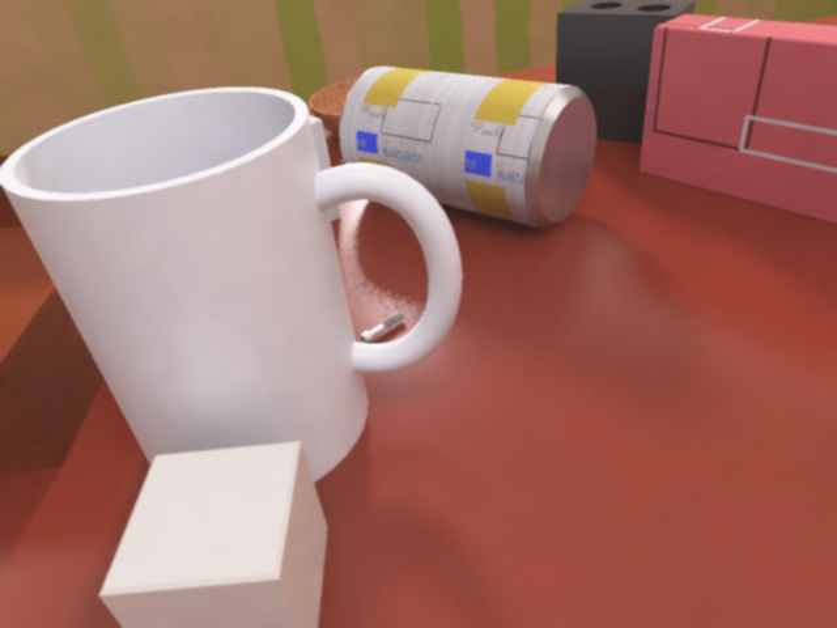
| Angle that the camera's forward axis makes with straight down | 54 degrees |
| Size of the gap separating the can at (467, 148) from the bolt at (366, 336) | 75 mm |
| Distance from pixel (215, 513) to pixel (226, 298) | 50 mm |
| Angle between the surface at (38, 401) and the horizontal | 90 degrees |
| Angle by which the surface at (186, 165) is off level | 90 degrees |
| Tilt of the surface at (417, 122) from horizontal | 55 degrees |
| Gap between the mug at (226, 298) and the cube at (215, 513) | 11 mm |
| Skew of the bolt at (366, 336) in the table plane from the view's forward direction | 51 degrees |
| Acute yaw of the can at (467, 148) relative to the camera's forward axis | 48 degrees |
